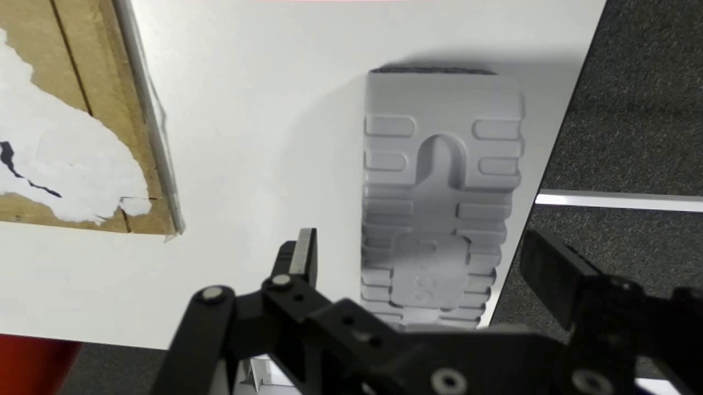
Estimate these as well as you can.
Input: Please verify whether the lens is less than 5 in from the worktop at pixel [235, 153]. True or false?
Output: false
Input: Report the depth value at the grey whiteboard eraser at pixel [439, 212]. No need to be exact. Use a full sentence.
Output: From the viewpoint of this photo, the grey whiteboard eraser at pixel [439, 212] is 6 in away.
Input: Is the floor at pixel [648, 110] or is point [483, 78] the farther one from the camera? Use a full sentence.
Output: In this photo, of the floor at pixel [648, 110] and point [483, 78], the more distant one is the floor at pixel [648, 110].
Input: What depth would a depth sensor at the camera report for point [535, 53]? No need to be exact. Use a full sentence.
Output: From where the picture was taken, point [535, 53] is about 6 in away.
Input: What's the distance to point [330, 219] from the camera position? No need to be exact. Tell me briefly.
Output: Point [330, 219] is at a depth of 8 in.
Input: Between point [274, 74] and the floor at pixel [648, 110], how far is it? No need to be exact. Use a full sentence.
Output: Between the floor at pixel [648, 110] and point [274, 74], the distance is 40 in.
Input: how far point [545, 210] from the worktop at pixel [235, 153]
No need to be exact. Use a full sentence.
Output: As the crow flies, point [545, 210] to the worktop at pixel [235, 153] is 41 in.
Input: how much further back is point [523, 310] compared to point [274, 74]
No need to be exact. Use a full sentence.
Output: Along the optical axis, point [523, 310] is offset behind point [274, 74] by 44 in.
